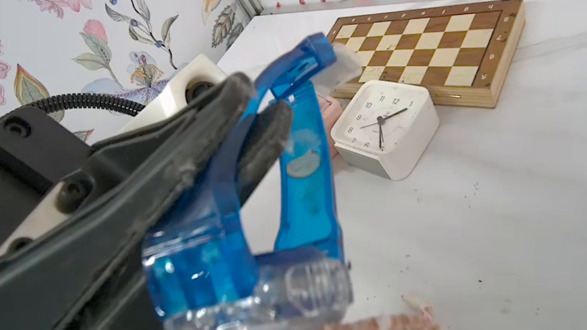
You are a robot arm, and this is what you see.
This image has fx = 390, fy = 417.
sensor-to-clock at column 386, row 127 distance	38.6 centimetres.
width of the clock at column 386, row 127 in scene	9.4 centimetres.
